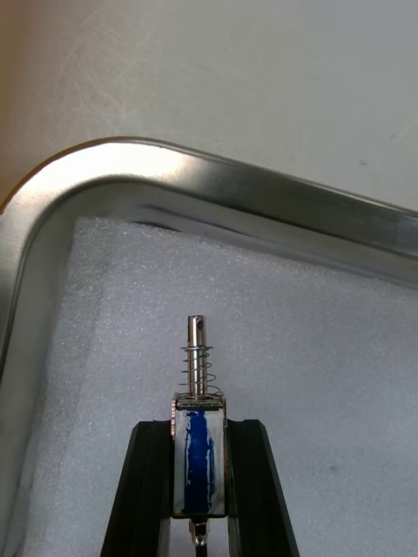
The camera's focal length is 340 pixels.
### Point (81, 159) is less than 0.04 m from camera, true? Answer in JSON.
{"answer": false}

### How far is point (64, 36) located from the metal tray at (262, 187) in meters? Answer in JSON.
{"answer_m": 0.087}

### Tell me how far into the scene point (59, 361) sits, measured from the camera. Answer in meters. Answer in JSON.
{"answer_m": 0.117}

